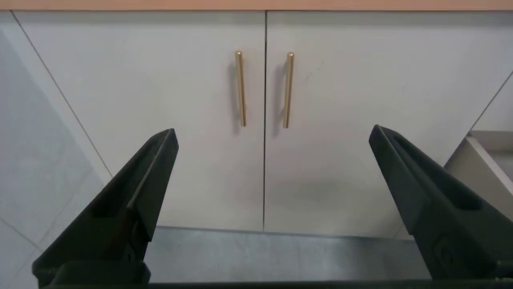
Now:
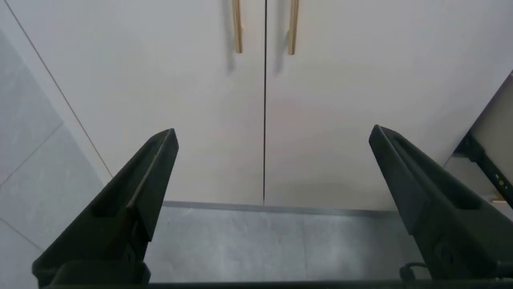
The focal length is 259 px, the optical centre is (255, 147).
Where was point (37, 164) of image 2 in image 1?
[72, 204]
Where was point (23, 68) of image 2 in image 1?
[64, 129]
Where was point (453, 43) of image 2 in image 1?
[419, 117]
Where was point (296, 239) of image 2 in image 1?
[293, 260]
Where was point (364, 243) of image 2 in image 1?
[352, 264]
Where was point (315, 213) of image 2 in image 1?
[310, 235]
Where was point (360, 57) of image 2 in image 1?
[343, 125]
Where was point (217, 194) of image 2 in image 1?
[223, 222]
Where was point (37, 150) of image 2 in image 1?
[72, 193]
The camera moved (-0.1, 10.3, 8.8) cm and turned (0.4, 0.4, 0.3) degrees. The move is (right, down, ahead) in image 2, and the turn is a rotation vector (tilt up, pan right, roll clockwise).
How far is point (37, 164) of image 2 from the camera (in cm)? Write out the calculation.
Same point in image 1: (72, 204)
Lens distortion: too large to triangulate
Estimated depth ≈ 47.5 cm
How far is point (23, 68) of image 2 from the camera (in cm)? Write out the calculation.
Same point in image 1: (64, 129)
Lens distortion: too large to triangulate
Estimated depth ≈ 43.1 cm
